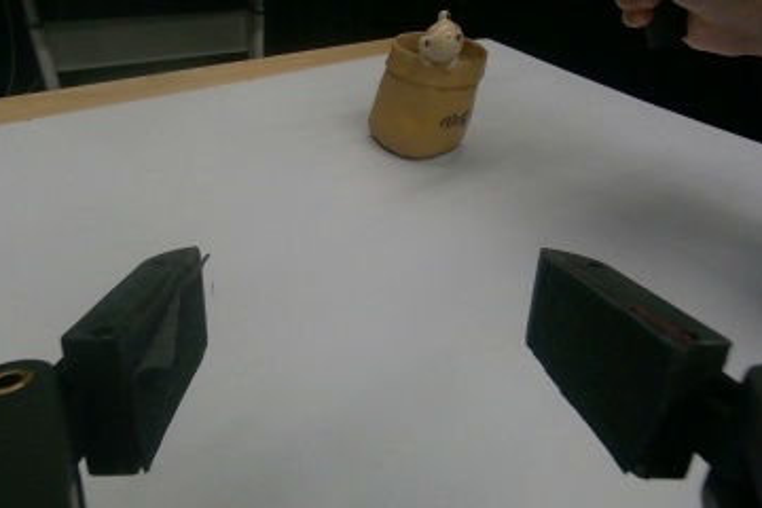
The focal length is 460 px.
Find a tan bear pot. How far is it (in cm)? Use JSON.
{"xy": [422, 111], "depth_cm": 34.7}
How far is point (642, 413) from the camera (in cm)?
7.1
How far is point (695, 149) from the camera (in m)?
0.46
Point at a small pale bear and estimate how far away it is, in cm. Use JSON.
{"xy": [441, 43], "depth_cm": 30.9}
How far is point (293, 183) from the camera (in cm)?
33.2
